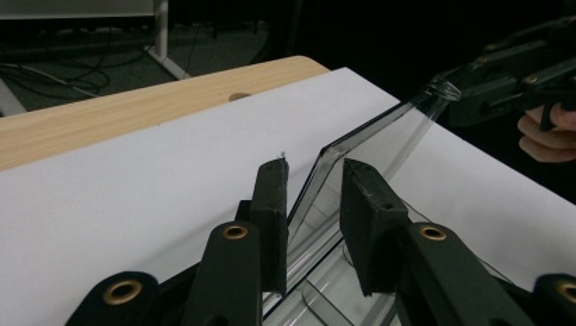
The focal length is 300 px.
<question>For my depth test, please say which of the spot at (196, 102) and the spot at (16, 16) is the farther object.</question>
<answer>spot at (16, 16)</answer>
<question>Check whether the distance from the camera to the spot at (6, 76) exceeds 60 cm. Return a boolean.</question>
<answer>True</answer>
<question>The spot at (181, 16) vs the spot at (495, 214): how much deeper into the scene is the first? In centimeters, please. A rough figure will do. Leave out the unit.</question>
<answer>163</answer>
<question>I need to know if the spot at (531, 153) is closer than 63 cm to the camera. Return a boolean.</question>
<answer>True</answer>
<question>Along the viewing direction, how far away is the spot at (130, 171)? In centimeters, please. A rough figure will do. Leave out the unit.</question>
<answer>27</answer>
